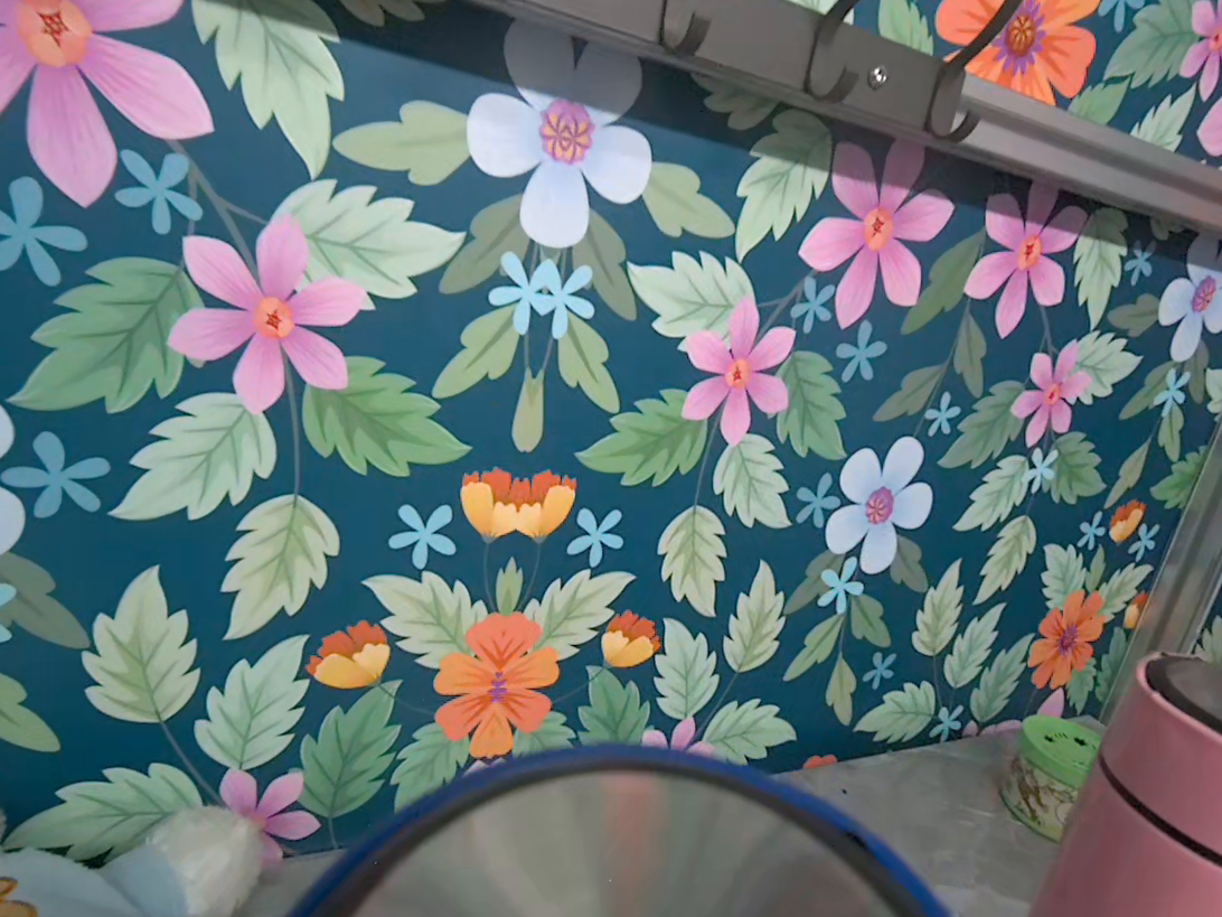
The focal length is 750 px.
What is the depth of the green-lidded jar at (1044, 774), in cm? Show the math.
Real size ≈ 8.3 cm
Edge pixels: (1025, 824), (1067, 718)
Size in the image = √((1067 - 1025)² + (824 - 718)²) = 114 px
Distance from the camera = focal length × real size / size in the image = 750 × 8.3 / 114 = 54.6 cm
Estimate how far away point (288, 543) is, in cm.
35.3
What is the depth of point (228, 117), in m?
0.289
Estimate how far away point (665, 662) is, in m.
0.473
